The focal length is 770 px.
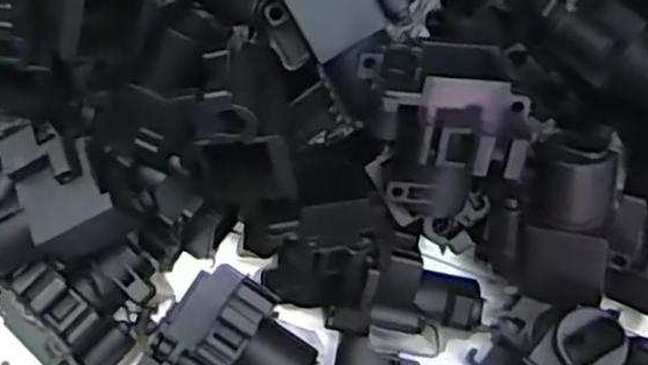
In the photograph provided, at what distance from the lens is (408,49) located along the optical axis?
0.323 m

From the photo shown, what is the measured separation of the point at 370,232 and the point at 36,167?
150 mm

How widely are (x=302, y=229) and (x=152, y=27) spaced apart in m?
0.113

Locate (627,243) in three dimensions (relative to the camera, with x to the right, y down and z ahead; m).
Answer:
(0.136, 0.027, 0.374)

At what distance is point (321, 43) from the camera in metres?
0.325

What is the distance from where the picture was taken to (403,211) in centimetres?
35.9

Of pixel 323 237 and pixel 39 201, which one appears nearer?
pixel 39 201

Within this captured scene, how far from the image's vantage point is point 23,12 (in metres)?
0.313

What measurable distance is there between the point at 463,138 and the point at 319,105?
0.258 ft

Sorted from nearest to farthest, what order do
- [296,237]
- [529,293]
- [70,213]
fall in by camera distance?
[70,213]
[296,237]
[529,293]

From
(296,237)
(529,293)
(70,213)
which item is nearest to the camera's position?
(70,213)

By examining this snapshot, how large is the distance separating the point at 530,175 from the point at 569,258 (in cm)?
3.9

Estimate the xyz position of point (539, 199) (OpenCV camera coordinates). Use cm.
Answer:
(9.4, 0.8, 36.0)

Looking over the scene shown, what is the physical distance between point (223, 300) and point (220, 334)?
16 millimetres

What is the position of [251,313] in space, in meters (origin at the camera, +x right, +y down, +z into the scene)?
(-0.034, 0.061, 0.360)

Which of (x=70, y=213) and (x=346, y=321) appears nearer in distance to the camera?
(x=70, y=213)

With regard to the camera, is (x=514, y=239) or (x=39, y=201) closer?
(x=39, y=201)

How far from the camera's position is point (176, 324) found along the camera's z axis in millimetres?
367

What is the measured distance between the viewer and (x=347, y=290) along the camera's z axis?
0.358 meters

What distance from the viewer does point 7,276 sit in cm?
33.8

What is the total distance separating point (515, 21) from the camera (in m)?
0.386

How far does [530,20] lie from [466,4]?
33 mm

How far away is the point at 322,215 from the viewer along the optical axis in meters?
0.347
